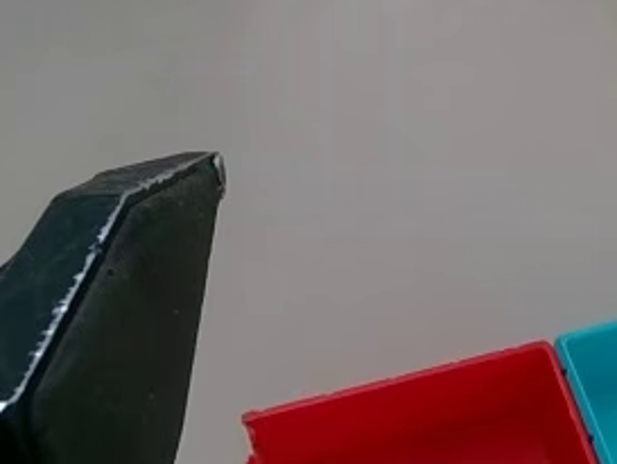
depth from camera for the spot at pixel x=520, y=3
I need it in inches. 11.6
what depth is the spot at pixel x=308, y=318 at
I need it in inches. 9.3
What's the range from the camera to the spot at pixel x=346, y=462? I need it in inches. 8.4
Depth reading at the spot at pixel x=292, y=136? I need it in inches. 10.7
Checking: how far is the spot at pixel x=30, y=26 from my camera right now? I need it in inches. 12.0
